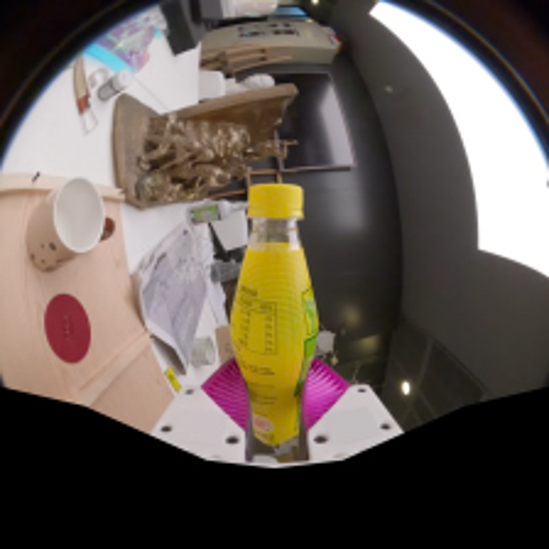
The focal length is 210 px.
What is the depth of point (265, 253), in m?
0.100
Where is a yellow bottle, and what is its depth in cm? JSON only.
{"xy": [273, 317], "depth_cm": 9.9}
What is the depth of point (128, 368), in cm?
27.8
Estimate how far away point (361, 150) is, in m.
2.199
